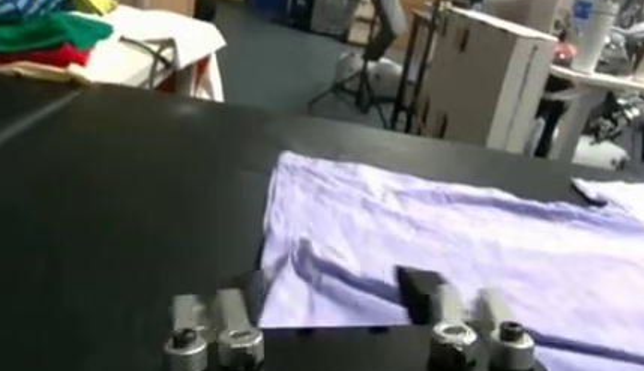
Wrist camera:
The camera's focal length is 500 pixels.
(1) What is the distance between the camera and the spot at pixel (334, 24)? Reply in plain English.
Solution: Approximately 6.12 metres.
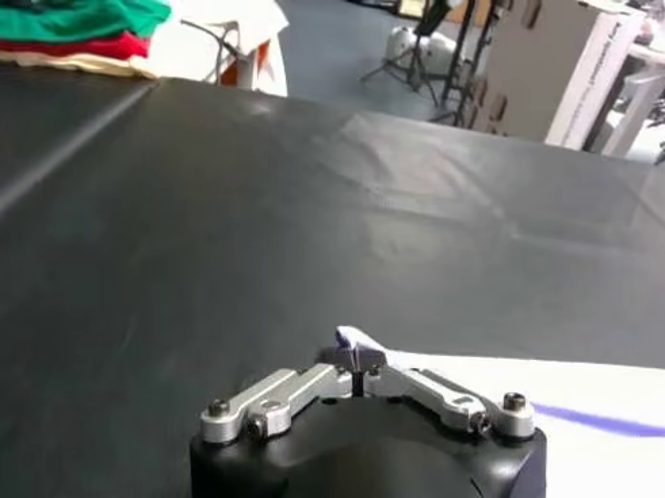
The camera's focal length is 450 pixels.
(2) What is the distance between the camera and the spot at pixel (167, 66)? Reply in plain English.
Solution: Approximately 0.53 metres.
